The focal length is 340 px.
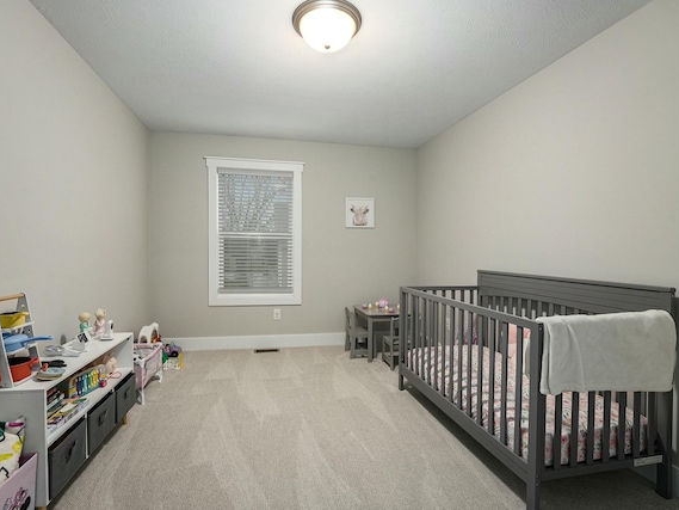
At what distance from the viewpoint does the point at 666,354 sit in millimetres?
1558

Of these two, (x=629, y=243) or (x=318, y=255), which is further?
(x=318, y=255)

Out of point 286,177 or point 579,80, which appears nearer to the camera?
point 579,80

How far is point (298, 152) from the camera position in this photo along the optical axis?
3.86m

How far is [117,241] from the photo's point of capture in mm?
2716

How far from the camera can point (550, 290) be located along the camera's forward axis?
2247mm

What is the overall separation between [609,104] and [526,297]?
4.05 ft

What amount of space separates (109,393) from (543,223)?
2930 millimetres

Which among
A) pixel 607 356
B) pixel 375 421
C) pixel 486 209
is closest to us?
pixel 607 356

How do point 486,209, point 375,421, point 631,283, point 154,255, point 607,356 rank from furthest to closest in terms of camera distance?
1. point 154,255
2. point 486,209
3. point 375,421
4. point 631,283
5. point 607,356

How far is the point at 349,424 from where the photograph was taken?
218cm

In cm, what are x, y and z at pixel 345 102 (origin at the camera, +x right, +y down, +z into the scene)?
(4, -128, 287)

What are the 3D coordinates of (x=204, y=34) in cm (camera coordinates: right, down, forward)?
(-77, -126, 192)

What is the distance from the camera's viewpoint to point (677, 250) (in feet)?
5.44

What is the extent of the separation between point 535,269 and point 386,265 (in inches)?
74.1

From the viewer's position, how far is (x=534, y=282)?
2.38 meters

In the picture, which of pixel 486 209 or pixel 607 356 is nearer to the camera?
pixel 607 356

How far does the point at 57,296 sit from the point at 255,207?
84.8 inches

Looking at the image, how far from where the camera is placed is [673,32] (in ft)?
5.48

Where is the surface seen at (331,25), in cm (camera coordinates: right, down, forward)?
(-5, -119, 177)

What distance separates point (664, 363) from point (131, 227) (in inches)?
145

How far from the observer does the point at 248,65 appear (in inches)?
88.8

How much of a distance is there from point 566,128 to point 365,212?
2179mm
